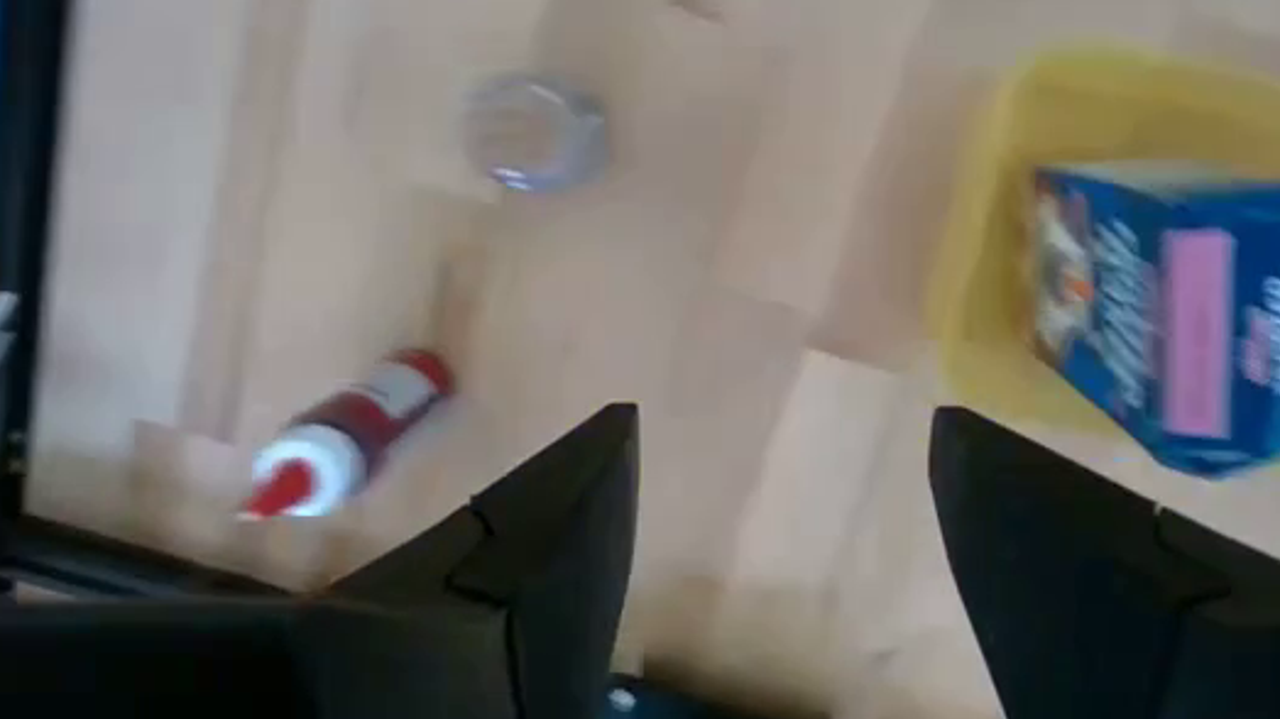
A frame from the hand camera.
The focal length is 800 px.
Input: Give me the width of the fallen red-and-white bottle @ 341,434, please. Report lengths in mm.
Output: 32 mm
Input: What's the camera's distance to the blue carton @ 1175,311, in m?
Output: 0.202 m
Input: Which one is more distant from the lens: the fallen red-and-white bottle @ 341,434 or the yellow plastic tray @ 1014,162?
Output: The yellow plastic tray
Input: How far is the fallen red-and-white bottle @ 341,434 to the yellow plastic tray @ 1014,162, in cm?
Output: 27.0 cm
